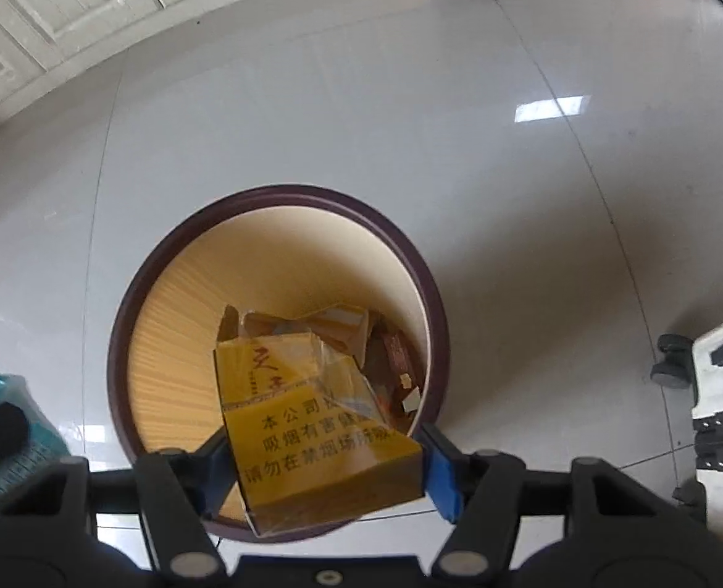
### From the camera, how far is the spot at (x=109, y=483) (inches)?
3.1 in.

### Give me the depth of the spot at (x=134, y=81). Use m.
0.815 m.

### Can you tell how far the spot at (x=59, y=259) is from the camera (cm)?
69.5 cm.

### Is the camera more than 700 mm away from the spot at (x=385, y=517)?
No.

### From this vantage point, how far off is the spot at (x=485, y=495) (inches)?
3.0 in.

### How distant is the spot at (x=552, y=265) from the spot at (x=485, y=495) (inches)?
19.8 in.

